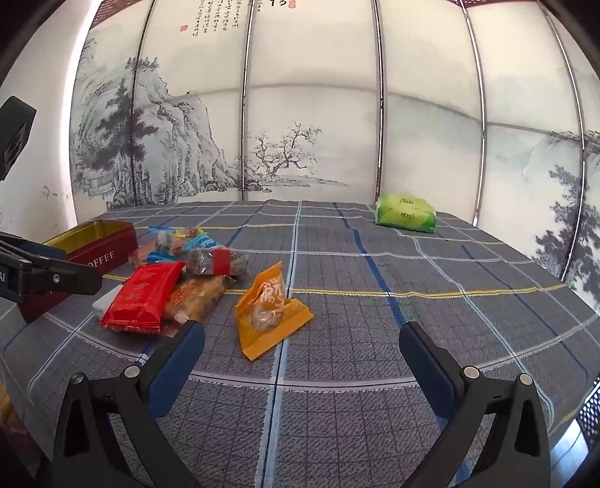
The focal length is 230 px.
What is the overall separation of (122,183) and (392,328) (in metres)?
1.09

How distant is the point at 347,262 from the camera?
300 millimetres

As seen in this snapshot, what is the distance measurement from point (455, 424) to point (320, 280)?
219 millimetres

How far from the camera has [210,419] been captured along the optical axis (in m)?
0.10

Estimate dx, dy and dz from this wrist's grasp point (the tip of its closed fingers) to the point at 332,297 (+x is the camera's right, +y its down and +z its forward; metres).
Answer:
(0.029, 0.006, 0.095)

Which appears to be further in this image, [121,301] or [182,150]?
[182,150]

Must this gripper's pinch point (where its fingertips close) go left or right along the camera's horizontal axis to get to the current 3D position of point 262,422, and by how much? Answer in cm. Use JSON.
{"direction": "left", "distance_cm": 2.3}

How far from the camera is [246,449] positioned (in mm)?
85

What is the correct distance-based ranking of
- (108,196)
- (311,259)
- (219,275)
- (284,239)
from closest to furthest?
(219,275) < (311,259) < (284,239) < (108,196)

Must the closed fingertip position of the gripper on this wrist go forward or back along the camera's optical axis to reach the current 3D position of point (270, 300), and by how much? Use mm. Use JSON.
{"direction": "forward", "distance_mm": 39}

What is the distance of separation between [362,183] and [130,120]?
0.99 meters

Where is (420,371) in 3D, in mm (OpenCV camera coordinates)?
(50, 49, 79)

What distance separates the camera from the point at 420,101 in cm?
63.5

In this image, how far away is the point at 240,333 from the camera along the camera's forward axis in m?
0.16

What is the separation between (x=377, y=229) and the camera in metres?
0.44

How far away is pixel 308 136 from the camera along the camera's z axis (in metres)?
0.73

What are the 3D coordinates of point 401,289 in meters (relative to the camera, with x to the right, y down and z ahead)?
(0.112, 0.039, 0.237)

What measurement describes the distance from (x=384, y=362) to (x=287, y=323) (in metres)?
0.08

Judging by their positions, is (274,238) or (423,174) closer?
(274,238)

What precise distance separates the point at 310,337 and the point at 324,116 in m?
0.76

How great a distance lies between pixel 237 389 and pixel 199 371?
1.23 inches

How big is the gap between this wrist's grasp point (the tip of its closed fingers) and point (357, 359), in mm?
59

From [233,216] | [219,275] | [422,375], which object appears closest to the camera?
[422,375]

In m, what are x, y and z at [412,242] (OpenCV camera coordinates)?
(0.200, -0.021, 0.381)

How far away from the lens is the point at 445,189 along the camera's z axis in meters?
0.76

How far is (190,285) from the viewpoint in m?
0.20

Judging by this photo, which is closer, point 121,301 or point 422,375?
point 422,375
